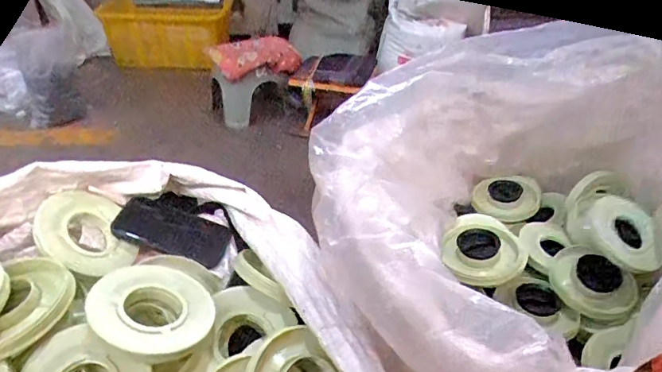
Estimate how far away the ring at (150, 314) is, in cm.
52.0
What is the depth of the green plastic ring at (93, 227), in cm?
63.0
